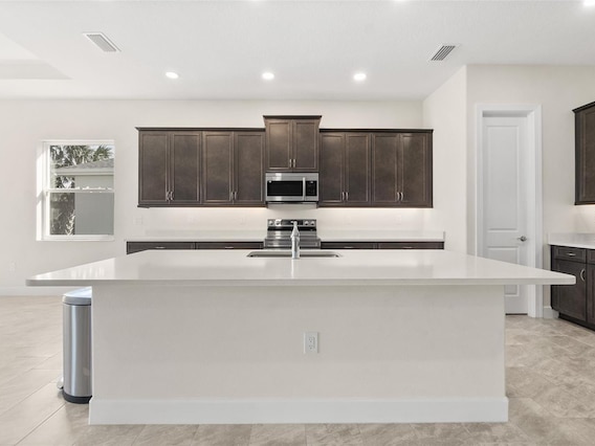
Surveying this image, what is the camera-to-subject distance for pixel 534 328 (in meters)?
3.95

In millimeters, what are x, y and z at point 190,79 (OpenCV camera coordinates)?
(-1307, -1754, 4726)

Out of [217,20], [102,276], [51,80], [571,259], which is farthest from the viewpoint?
[51,80]

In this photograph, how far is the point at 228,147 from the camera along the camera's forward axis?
5.25 meters

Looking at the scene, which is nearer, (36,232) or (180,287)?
(180,287)

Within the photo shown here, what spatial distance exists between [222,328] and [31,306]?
4194 millimetres

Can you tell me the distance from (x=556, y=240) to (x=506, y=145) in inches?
47.3

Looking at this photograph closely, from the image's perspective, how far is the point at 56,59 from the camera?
13.6 feet

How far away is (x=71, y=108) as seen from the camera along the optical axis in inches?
223

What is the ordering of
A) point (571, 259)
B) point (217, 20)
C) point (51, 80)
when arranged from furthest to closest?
1. point (51, 80)
2. point (571, 259)
3. point (217, 20)

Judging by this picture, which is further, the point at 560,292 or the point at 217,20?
the point at 560,292

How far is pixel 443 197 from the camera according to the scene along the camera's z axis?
492 centimetres

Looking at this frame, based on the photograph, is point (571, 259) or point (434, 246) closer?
point (571, 259)

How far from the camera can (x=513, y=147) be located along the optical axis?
4.42m

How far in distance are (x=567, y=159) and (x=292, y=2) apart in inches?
138

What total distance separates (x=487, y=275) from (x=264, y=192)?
370 cm

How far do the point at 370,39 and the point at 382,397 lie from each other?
122 inches

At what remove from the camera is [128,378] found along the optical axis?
2111 millimetres

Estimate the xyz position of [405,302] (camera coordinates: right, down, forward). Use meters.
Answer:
(0.59, 0.43, 2.12)

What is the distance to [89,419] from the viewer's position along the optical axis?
211cm

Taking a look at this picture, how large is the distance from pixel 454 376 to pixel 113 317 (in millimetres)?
1885

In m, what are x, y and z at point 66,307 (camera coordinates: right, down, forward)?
(-1.46, 0.53, 2.46)

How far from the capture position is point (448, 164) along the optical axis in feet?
15.6
